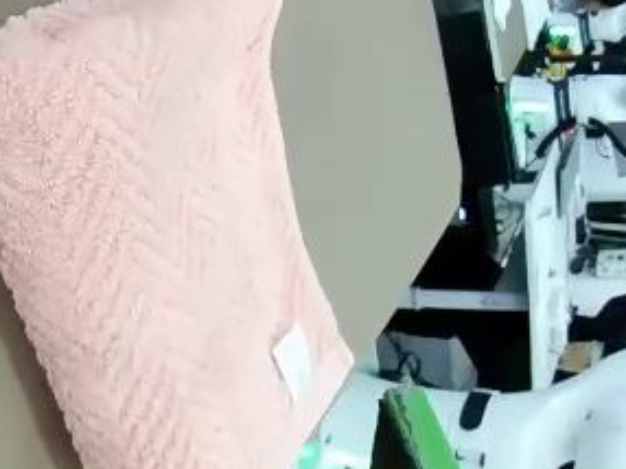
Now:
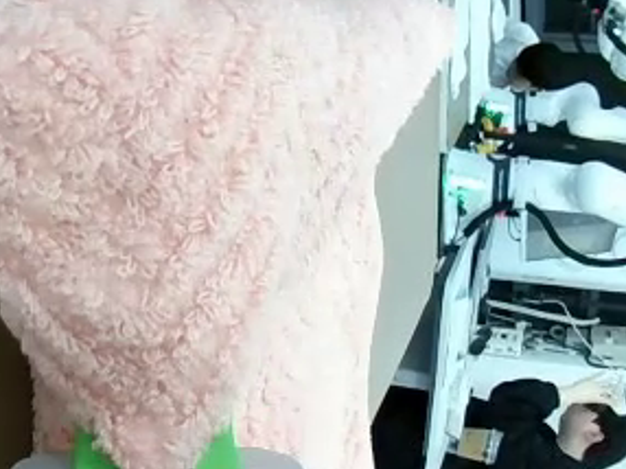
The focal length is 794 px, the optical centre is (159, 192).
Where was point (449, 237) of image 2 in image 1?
[523, 161]
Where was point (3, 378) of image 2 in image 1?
hidden
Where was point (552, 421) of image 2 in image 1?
out of view
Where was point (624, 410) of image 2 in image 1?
out of view
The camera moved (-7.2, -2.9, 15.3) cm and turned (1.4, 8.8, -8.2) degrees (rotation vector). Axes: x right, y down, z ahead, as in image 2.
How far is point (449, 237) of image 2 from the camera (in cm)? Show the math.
Match in image 1: (523, 161)
Lens distortion: too large to triangulate
Estimated depth ≈ 168.5 cm
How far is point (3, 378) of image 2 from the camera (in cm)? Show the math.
Match in image 1: hidden, so can't triangulate
Estimated depth ≈ 17.7 cm
